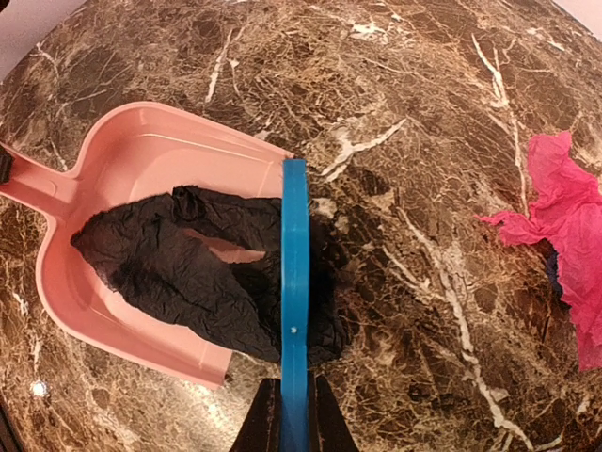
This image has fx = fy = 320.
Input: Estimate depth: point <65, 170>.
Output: 9.2 in
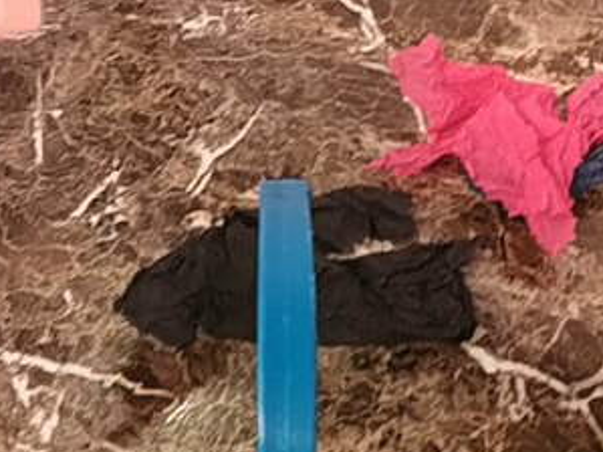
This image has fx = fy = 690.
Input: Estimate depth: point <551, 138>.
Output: 13.1 in
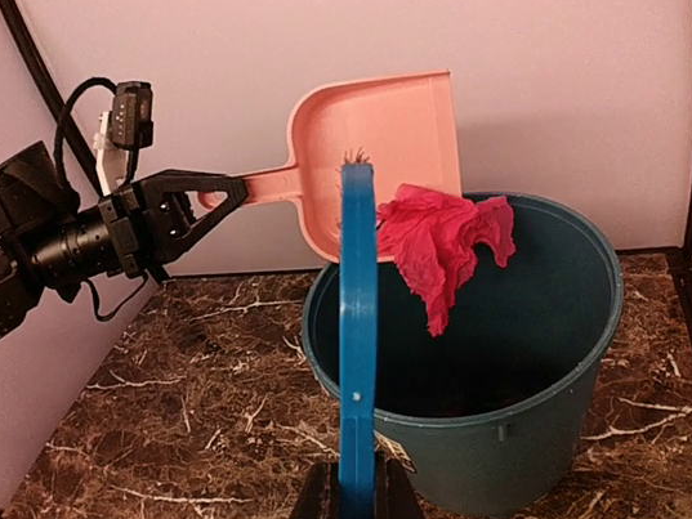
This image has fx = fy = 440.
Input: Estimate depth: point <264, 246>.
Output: 36.0 in
